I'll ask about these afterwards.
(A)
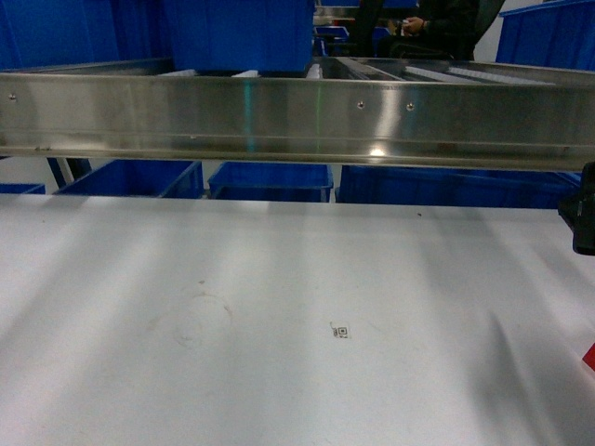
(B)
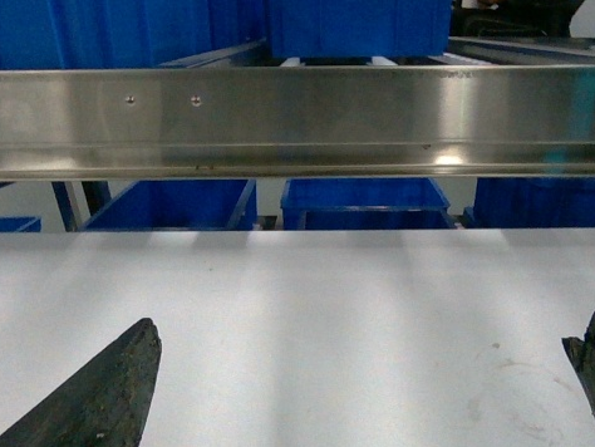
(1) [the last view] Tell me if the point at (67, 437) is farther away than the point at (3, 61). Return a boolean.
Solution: False
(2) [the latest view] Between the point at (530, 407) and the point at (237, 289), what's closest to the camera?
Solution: The point at (530, 407).
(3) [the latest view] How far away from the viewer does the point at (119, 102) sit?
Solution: 44.3 cm.
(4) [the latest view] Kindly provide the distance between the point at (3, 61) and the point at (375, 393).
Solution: 41.2 cm.
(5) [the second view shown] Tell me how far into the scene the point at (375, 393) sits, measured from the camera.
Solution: 35.5 cm.
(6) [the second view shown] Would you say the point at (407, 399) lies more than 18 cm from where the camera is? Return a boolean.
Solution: True
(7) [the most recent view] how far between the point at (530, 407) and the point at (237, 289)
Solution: 25.7 cm.
